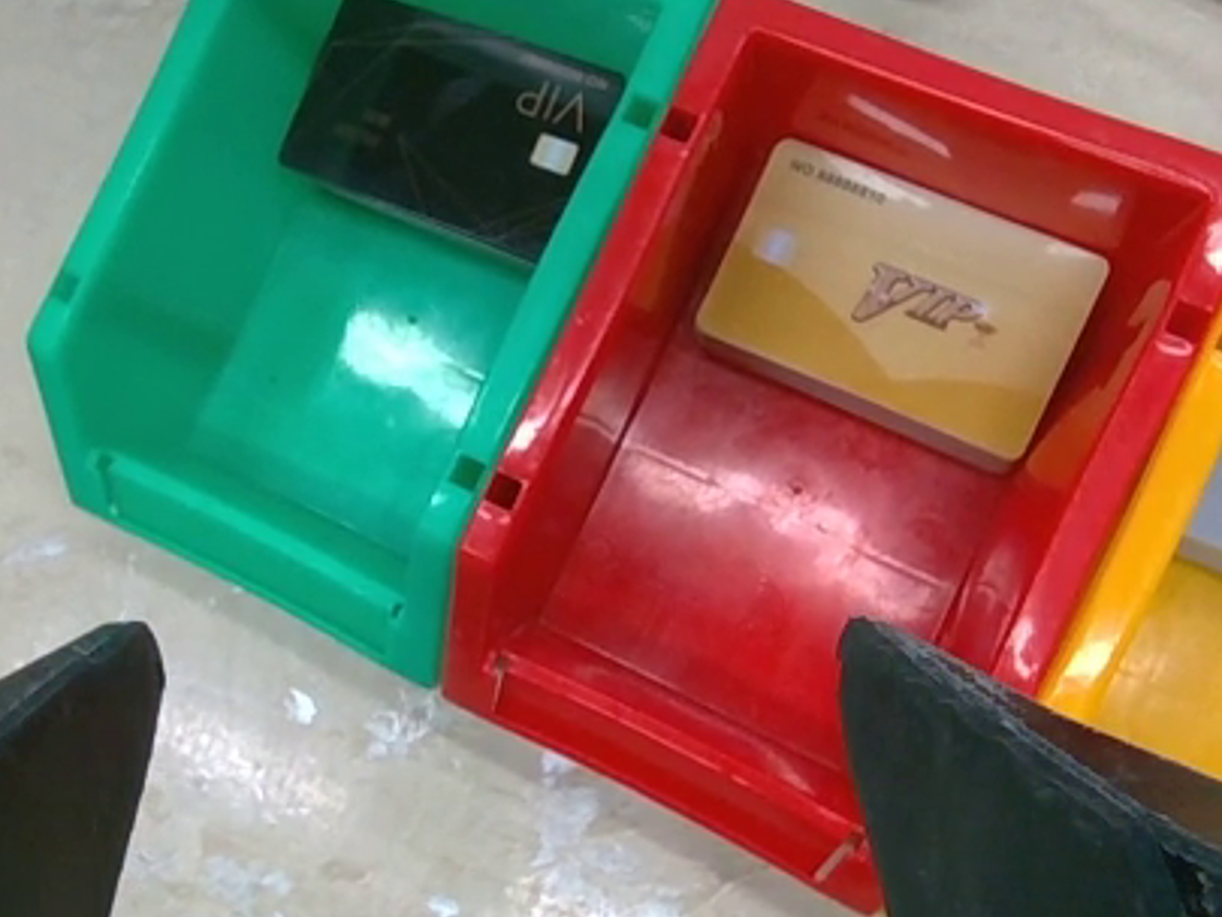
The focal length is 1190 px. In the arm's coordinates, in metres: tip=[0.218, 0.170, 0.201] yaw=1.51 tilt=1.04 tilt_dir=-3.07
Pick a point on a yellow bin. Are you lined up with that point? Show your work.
Yellow bin: pixel (1208, 671)
Going straight down, the gripper lands at: (651, 665)
Offset right in the image ≈ 0.140 m
Offset up in the image ≈ -0.003 m
Image right, in the arm's axes = (cos(yaw), sin(yaw)) = (cos(1.51), sin(1.51)) = (0.061, 0.998)
Image up, in the arm's axes = (-sin(yaw), cos(yaw)) = (-0.998, 0.061)
Move = offset right × image right + offset up × image up = 0.140 × (0.061, 0.998) + (-0.003) × (-0.998, 0.061) = (0.012, 0.140) m
Target = tip + move = (0.218, 0.170) + (0.012, 0.140) = (0.230, 0.310) m
Distance to move = √(0.012² + 0.140²) = 0.141 m
Lined up (within 0.02 m)? 0.141 ≥ 0.02, so no
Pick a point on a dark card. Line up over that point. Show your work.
Dark card: pixel (435, 119)
Going straight down, the gripper lands at: (651, 665)
Offset right in the image ≈ -0.051 m
Offset up in the image ≈ 0.146 m
Image right, in the arm's axes = (cos(yaw), sin(yaw)) = (cos(1.51), sin(1.51)) = (0.061, 0.998)
Image up, in the arm's axes = (-sin(yaw), cos(yaw)) = (-0.998, 0.061)
Move = offset right × image right + offset up × image up = -0.051 × (0.061, 0.998) + 0.146 × (-0.998, 0.061) = (-0.149, -0.042) m
Target = tip + move = (0.218, 0.170) + (-0.149, -0.042) = (0.069, 0.128) m
Distance to move = √((-0.149)² + (-0.042)²) = 0.155 m
Lined up before moving (within 0.02 m)? 0.155 ≥ 0.02, so no
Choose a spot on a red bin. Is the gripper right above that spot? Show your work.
Red bin: pixel (677, 541)
Going straight down, the gripper lands at: (651, 665)
Offset right in the image ≈ 0.008 m
Offset up in the image ≈ 0.034 m
Image right, in the arm's axes = (cos(yaw), sin(yaw)) = (cos(1.51), sin(1.51)) = (0.061, 0.998)
Image up, in the arm's axes = (-sin(yaw), cos(yaw)) = (-0.998, 0.061)
Move = offset right × image right + offset up × image up = 0.008 × (0.061, 0.998) + 0.034 × (-0.998, 0.061) = (-0.033, 0.010) m
Target = tip + move = (0.218, 0.170) + (-0.033, 0.010) = (0.185, 0.180) m
Distance to move = √((-0.033)² + 0.010²) = 0.034 m
Lined up (within 0.02 m)? 0.034 ≥ 0.02, so no
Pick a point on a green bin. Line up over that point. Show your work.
Green bin: pixel (288, 375)
Going straight down, the gripper lands at: (651, 665)
Offset right in the image ≈ -0.106 m
Offset up in the image ≈ 0.087 m
Image right, in the arm's axes = (cos(yaw), sin(yaw)) = (cos(1.51), sin(1.51)) = (0.061, 0.998)
Image up, in the arm's axes = (-sin(yaw), cos(yaw)) = (-0.998, 0.061)
Move = offset right × image right + offset up × image up = -0.106 × (0.061, 0.998) + 0.087 × (-0.998, 0.061) = (-0.093, -0.100) m
Target = tip + move = (0.218, 0.170) + (-0.093, -0.100) = (0.125, 0.070) m
Distance to move = √((-0.093)² + (-0.100)²) = 0.137 m
Lined up before moving (within 0.02 m)? 0.137 ≥ 0.02, so no
